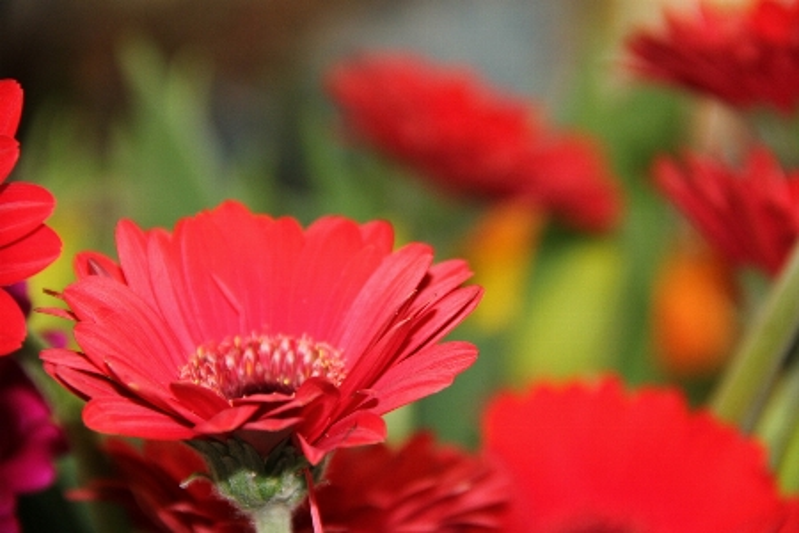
the flower center disc located at (261, 365) tip-to-tip length - 33 millimetres.
the flower center disc located at (261, 365) distance from lens - 330 millimetres.
depth at the red flower head located at (260, 331) - 326 millimetres.
